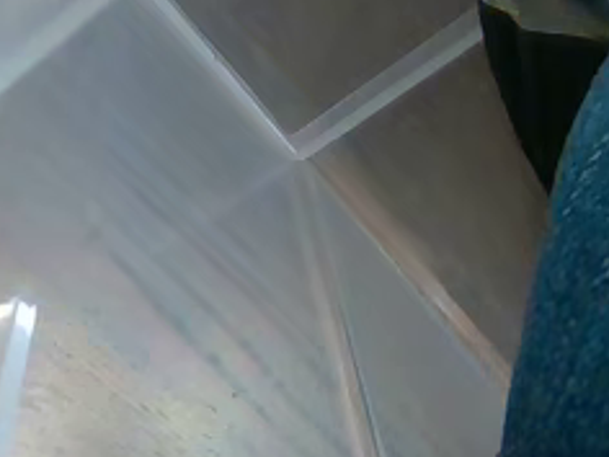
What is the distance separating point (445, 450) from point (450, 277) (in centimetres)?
6.6

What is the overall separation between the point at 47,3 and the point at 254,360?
0.11m

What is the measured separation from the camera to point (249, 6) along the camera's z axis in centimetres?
18.2

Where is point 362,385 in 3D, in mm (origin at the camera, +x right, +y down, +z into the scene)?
(15, 45, 247)

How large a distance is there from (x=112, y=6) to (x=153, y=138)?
0.106ft

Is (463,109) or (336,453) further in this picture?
(336,453)

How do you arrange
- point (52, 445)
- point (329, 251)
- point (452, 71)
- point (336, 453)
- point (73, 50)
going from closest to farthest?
point (73, 50) → point (452, 71) → point (329, 251) → point (52, 445) → point (336, 453)

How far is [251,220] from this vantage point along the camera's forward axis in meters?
0.21

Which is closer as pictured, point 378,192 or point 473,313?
point 378,192

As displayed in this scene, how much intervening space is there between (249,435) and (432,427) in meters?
0.05

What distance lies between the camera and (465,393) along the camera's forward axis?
0.834 ft

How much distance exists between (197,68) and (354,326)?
0.09 metres

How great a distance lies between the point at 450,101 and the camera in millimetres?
202

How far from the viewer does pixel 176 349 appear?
22.8 centimetres

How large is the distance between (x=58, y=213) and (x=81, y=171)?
0.01 meters

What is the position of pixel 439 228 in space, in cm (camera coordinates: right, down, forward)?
(3.2, 0.0, 22.1)

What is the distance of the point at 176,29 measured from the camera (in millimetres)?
181

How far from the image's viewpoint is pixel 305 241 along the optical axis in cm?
21.6

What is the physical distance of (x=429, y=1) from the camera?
18.8 cm

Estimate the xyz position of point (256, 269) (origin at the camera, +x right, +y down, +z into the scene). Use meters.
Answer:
(-0.013, 0.011, 0.219)

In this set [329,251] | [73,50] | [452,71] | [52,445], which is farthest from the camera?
[52,445]

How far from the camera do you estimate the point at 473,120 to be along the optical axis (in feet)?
0.67

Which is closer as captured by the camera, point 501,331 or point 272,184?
point 272,184
